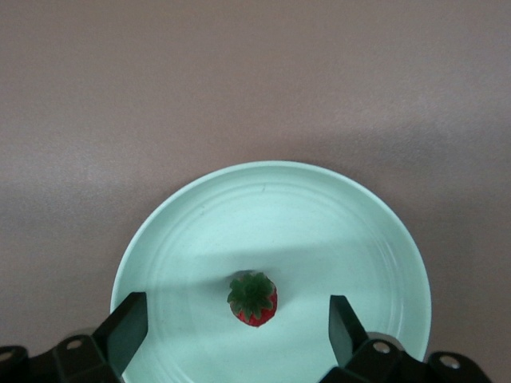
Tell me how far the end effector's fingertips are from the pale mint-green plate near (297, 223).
Measured from the fingertips, the pale mint-green plate is 2.8 inches away.
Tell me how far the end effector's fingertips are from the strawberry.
Measured from the fingertips, the strawberry is 0.9 inches away.
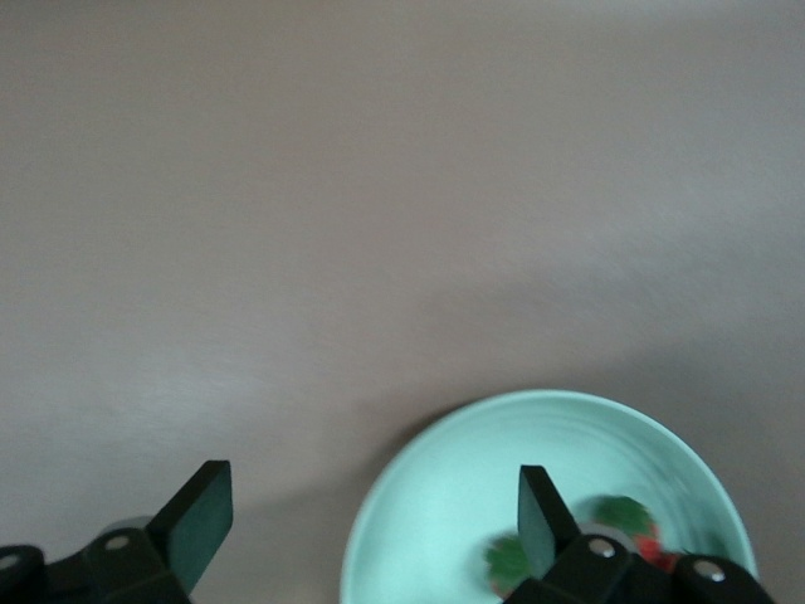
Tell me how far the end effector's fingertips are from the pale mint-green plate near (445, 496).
Measured from the fingertips, the pale mint-green plate is 4.0 inches away.
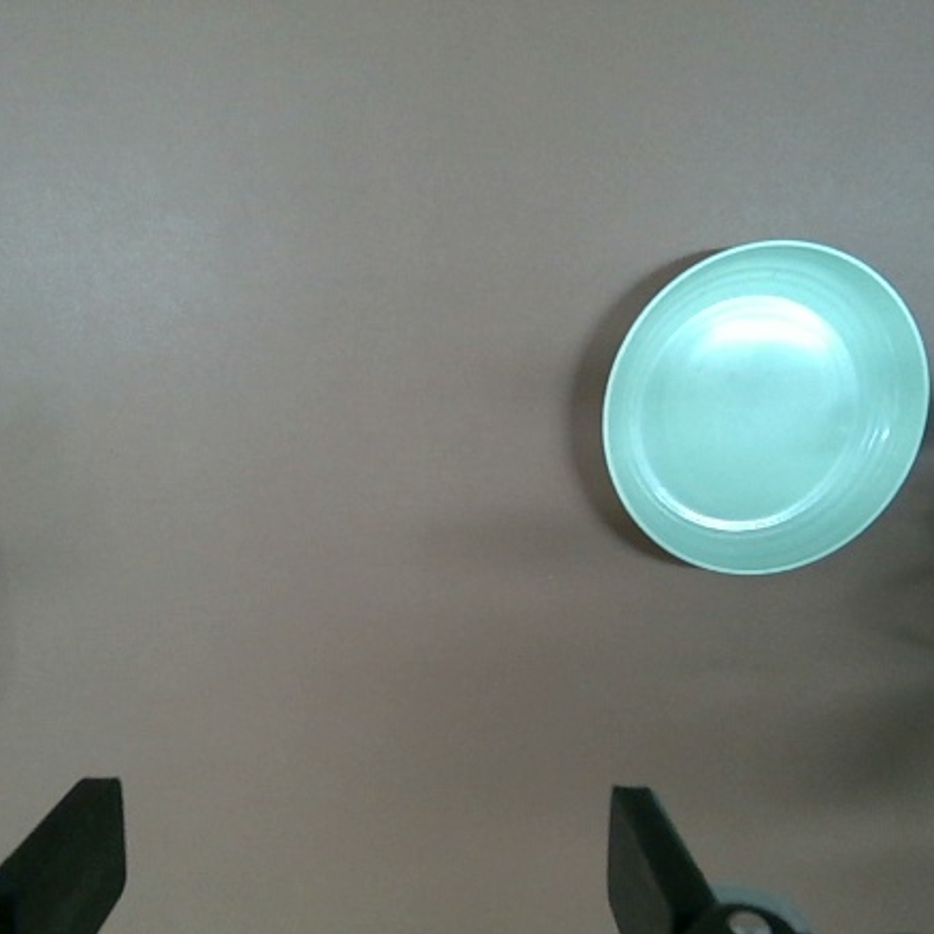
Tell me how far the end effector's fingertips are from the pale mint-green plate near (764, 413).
Measured from the fingertips, the pale mint-green plate is 17.0 inches away.
